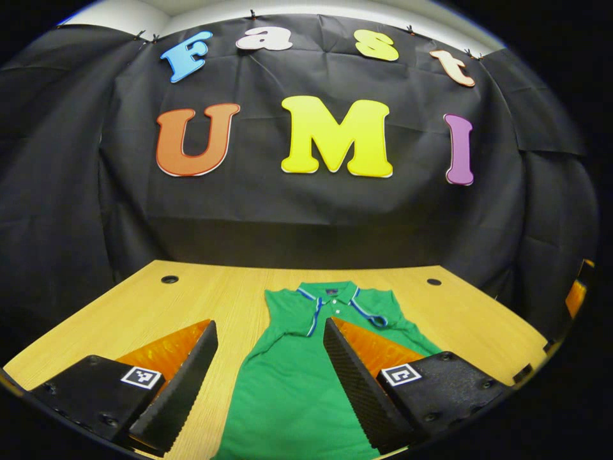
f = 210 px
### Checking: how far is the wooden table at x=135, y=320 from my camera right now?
That's 29.3 centimeters.

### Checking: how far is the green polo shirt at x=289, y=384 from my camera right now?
That's 23.3 centimeters.

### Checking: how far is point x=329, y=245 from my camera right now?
That's 65.7 centimeters.

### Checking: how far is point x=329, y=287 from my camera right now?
That's 54.7 centimeters.

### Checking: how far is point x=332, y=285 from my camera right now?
That's 56.4 centimeters.

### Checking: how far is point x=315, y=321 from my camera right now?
That's 39.9 centimeters.

